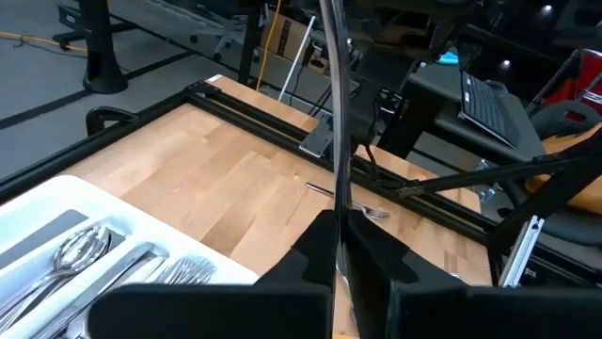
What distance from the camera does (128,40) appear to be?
277.8 cm

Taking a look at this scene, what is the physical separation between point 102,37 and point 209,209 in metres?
2.088

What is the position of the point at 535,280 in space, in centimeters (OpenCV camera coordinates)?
(47.6, 22.1, 61.9)

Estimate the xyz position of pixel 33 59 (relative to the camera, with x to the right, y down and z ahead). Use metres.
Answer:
(-1.908, -0.795, 2.130)

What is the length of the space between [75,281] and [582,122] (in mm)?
1985

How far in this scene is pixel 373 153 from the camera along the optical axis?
0.757 m

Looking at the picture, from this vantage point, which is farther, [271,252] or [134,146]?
[134,146]

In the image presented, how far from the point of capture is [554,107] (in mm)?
1503

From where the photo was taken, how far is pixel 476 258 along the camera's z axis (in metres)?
0.590

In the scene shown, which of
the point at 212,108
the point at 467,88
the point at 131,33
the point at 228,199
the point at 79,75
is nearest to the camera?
the point at 228,199

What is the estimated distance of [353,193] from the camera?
62.7 cm

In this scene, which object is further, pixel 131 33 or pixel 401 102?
pixel 131 33

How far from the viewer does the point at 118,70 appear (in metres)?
2.169

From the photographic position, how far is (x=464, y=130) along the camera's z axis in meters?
0.896

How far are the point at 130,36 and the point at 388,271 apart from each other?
3496 millimetres

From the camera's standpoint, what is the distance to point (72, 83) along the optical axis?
80.79 inches

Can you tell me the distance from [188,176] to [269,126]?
0.242m

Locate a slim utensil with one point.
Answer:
[336,112]
